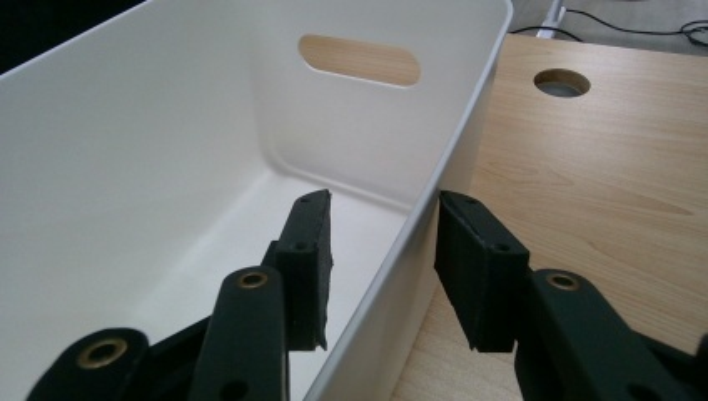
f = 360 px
Depth order question: does the white bin at pixel (167, 167) come after the surface at (643, 30) going away from the camera?
A) Yes B) No
=> B
Say how far the white bin at pixel (167, 167) is from the surface at (643, 30).
A) 205 centimeters B) 133 centimeters
=> A
Is the surface at (503, 256) nearer the camera than the surface at (465, 370), or is it the reverse?
A) the surface at (465, 370) B) the surface at (503, 256)
=> B
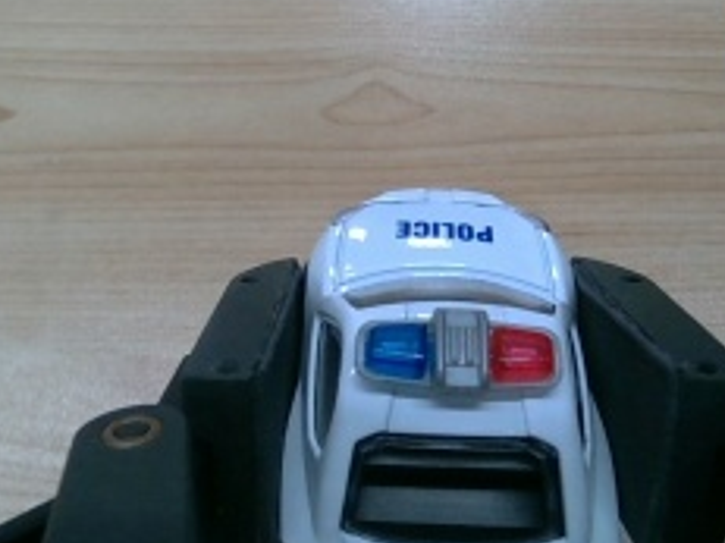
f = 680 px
Depth order question: does the toy police car at pixel (444, 419) come after the surface at (406, 7) going away from the camera?
A) No B) Yes
=> A
Say how far the toy police car at pixel (444, 419) is from the surface at (368, 1).
A) 44 centimeters B) 21 centimeters C) 11 centimeters D) 5 centimeters
=> C
Is the surface at (591, 202) nearer the camera than the surface at (368, 1), or is it the reverse?
A) the surface at (368, 1) B) the surface at (591, 202)
=> B
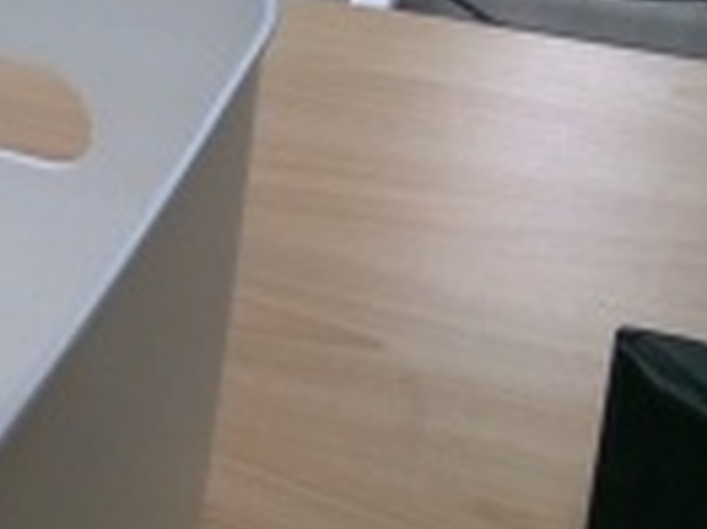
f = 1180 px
Depth order question: does the surface at (240, 326) come after the surface at (628, 105) going away from the camera?
A) No B) Yes
=> A
Say how far the surface at (2, 283) is from the surface at (515, 493).
A) 7 centimeters B) 15 centimeters
=> B
Is the surface at (2, 283) nearer the camera than the surface at (585, 202), or is it the reverse?
A) the surface at (2, 283) B) the surface at (585, 202)
=> A
